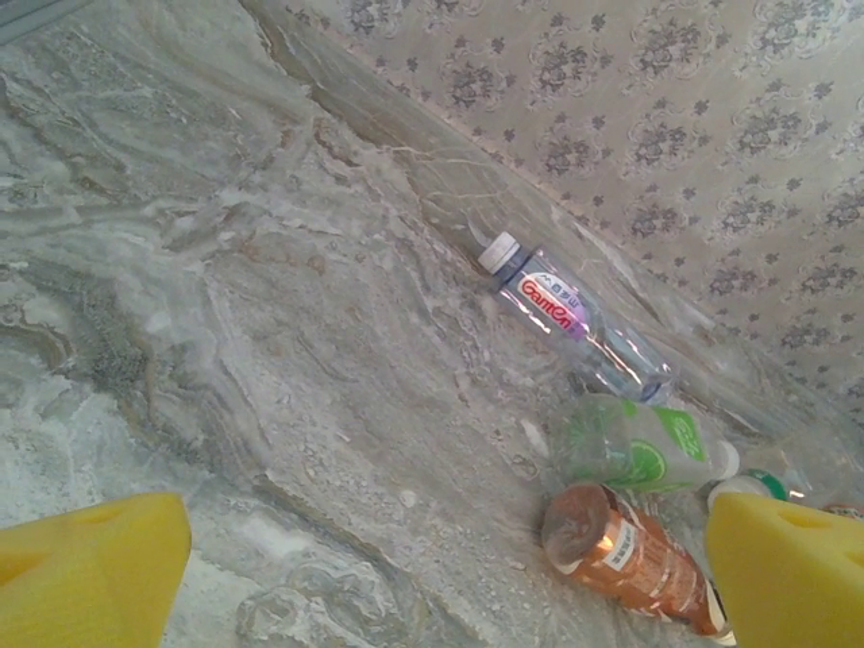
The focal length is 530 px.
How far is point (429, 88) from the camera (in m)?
0.520
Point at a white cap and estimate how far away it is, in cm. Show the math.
Location: (505, 246)
Edges: (483, 267), (513, 238)
Apparent size = sqrt((513 - 483)**2 + (267 - 238)**2) = 42 px
Real size ~ 3.2 cm
Depth = focal length * real size / apparent size = 530 * 3.2 / 42 = 40.4 cm
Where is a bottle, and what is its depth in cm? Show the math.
Location: (601, 540)
Edges: (625, 605), (664, 531)
Apparent size = sqrt((664 - 625)**2 + (605 - 531)**2) = 84 px
Real size ~ 5.0 cm
Depth = focal length * real size / apparent size = 530 * 5.0 / 84 = 31.5 cm
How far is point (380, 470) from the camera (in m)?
0.320
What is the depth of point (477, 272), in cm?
43.9
